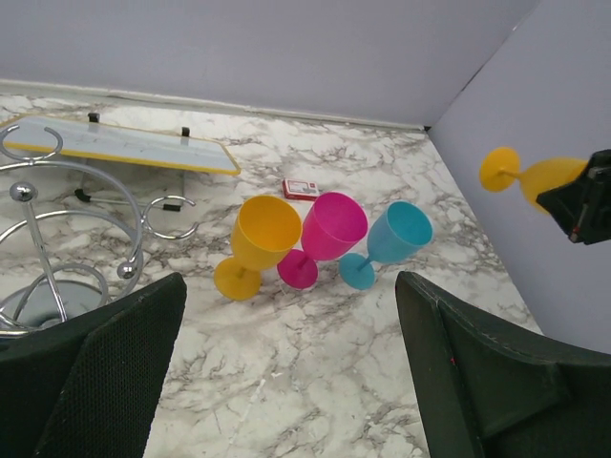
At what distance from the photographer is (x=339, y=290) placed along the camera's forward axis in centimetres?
65.4

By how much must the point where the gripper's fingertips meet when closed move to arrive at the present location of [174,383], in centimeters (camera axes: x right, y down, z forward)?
(-16.5, 17.2, 32.7)

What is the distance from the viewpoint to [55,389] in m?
0.071

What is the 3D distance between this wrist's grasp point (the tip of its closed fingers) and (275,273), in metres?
0.476

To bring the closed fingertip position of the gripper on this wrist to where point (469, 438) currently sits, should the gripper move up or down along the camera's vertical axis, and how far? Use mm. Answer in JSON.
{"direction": "down", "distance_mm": 28}

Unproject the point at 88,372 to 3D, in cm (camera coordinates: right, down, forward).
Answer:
(-4.8, 3.0, 8.1)

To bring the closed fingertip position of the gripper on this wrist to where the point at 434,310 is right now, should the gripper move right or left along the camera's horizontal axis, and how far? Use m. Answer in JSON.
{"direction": "right", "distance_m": 0.043}

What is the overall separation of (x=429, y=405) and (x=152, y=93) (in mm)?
774

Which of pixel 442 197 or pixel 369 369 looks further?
pixel 442 197

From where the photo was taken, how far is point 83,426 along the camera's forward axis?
0.262 feet

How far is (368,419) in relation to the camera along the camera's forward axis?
1.808 feet

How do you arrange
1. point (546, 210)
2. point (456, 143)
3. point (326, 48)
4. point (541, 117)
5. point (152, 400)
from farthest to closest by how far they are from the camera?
point (456, 143), point (541, 117), point (326, 48), point (546, 210), point (152, 400)

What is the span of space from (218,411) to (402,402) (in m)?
0.289

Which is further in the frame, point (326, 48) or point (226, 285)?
point (326, 48)

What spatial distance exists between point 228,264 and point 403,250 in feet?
0.884

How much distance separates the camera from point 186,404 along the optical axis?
469 millimetres

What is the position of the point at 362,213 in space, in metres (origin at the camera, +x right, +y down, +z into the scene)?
(0.076, -0.030, 0.538)

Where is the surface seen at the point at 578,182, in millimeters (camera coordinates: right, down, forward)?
(298, -57, 410)

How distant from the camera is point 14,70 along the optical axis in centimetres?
61.4

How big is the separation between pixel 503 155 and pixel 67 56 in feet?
2.425

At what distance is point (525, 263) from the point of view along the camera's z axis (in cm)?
88.2

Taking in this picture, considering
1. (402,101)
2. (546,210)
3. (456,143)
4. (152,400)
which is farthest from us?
(456,143)

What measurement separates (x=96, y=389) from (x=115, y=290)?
476 mm

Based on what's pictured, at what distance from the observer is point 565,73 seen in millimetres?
780

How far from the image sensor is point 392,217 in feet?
1.978

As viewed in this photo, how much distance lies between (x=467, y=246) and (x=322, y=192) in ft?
1.212
